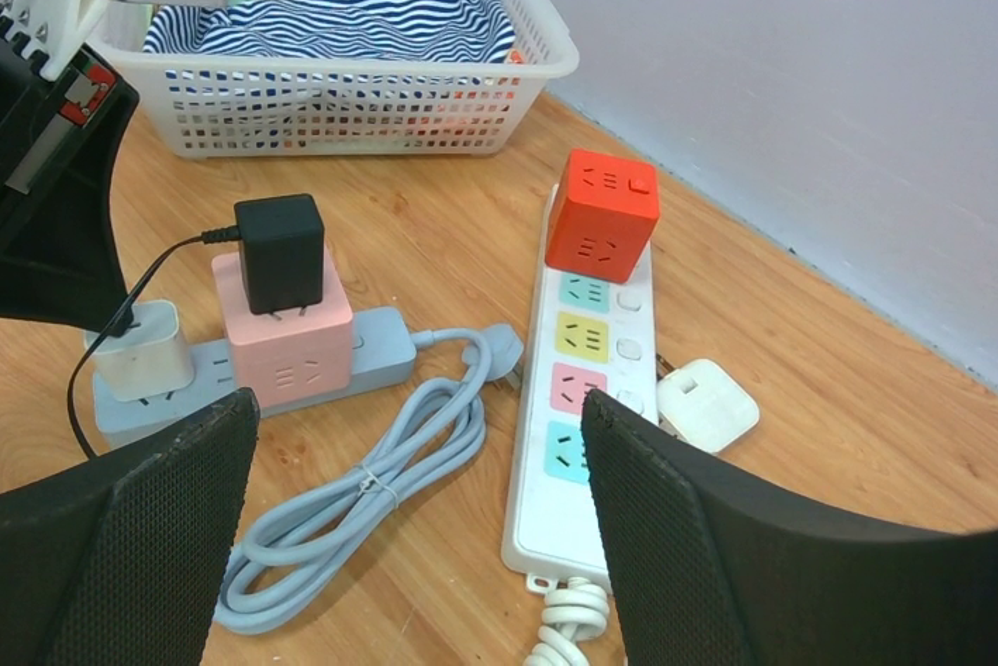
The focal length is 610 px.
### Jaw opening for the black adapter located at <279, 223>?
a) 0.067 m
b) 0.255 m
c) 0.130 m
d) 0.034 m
d)

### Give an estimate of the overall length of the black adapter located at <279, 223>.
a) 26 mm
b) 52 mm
b)

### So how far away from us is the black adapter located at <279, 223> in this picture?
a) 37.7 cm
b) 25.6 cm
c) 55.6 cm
b)

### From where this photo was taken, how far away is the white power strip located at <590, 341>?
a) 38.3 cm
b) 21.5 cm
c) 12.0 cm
a)

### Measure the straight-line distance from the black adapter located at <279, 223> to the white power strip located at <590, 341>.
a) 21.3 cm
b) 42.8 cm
a)

